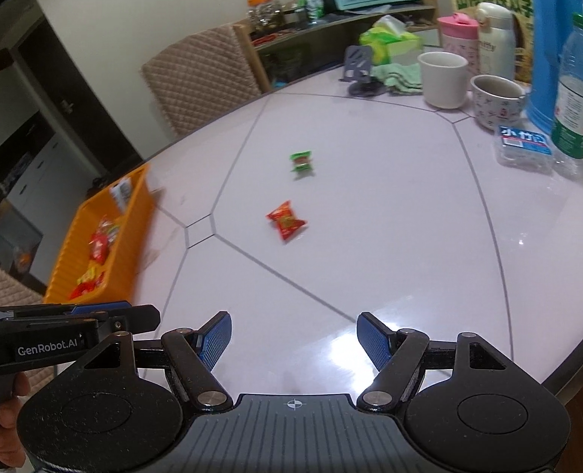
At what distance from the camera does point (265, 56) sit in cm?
121.7

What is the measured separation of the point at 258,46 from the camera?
34.44 inches

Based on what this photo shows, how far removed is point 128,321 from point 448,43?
24.02 inches

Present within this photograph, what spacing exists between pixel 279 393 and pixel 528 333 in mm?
238

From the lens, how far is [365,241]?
29.5cm

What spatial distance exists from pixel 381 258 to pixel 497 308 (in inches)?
5.12

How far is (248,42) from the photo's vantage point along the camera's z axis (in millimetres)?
842

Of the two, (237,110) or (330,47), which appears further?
(330,47)

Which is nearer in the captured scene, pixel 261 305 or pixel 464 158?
pixel 261 305

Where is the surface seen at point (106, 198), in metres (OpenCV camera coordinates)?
(-0.376, -0.081, 0.482)

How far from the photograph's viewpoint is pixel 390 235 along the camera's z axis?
0.29m

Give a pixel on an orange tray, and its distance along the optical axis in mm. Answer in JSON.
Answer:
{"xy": [135, 230], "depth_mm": 398}

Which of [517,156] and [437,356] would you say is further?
[517,156]

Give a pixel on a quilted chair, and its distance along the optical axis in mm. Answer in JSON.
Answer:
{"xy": [201, 83], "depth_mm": 1042}

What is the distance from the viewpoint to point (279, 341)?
259 millimetres

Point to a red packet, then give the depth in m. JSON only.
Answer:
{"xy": [286, 220], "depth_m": 0.325}

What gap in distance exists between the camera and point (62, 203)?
2.00 m

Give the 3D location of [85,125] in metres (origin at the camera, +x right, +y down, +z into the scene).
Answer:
(-2.273, -1.260, 2.312)

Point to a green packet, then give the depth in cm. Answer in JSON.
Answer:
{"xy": [303, 160], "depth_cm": 39.0}

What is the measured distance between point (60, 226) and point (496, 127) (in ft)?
9.32

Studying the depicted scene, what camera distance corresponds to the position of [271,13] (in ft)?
3.04
